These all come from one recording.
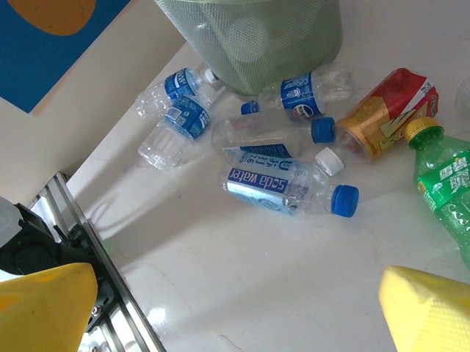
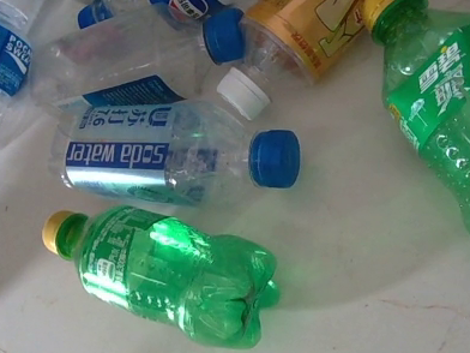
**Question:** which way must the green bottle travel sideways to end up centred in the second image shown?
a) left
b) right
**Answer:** b)

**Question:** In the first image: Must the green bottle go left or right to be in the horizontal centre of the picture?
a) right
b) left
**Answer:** b)

